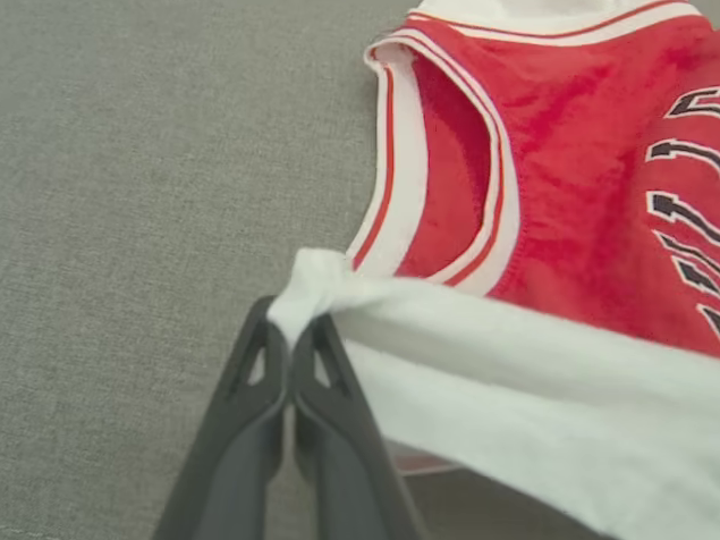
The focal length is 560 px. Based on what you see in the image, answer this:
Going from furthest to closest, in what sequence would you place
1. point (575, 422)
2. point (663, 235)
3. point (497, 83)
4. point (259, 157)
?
point (497, 83) → point (259, 157) → point (663, 235) → point (575, 422)

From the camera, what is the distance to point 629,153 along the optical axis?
27.5 cm

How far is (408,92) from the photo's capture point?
285 millimetres

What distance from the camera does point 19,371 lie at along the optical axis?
0.624ft

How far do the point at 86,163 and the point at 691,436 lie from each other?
24.3 centimetres

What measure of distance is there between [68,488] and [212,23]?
0.853 feet

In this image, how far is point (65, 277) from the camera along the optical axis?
210 mm

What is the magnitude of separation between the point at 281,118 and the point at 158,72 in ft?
0.25

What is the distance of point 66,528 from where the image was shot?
179 millimetres

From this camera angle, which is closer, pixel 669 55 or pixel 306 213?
pixel 306 213

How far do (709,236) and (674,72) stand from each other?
0.12m

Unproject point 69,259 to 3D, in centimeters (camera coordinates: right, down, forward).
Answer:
(-12.0, -0.5, 21.4)

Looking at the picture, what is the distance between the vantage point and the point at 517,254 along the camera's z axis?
0.798 ft

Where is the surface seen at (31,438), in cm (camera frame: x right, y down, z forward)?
(-11.9, 6.1, 18.3)

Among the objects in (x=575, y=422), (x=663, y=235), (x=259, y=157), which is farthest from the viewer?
(x=259, y=157)

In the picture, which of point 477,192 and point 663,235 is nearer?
point 663,235

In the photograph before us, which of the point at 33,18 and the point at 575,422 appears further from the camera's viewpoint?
the point at 33,18

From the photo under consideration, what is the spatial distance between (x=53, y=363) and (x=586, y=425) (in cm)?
17.7

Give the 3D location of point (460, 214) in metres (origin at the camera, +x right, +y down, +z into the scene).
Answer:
(0.043, -0.024, 0.254)

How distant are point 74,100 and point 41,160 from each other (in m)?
0.04

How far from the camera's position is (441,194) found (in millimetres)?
259

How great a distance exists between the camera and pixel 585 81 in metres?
0.30

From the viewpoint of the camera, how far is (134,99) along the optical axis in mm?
270
